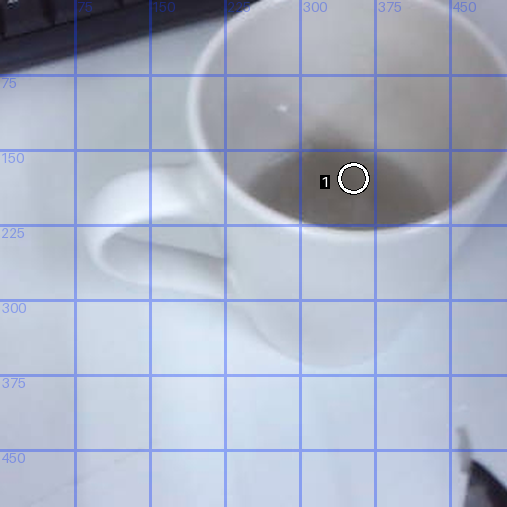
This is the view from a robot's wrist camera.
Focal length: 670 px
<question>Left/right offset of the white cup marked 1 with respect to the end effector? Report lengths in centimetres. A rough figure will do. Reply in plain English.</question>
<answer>Something like 4 cm right.</answer>
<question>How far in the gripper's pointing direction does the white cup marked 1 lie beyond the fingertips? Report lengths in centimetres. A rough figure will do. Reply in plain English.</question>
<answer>Something like 17 cm.</answer>
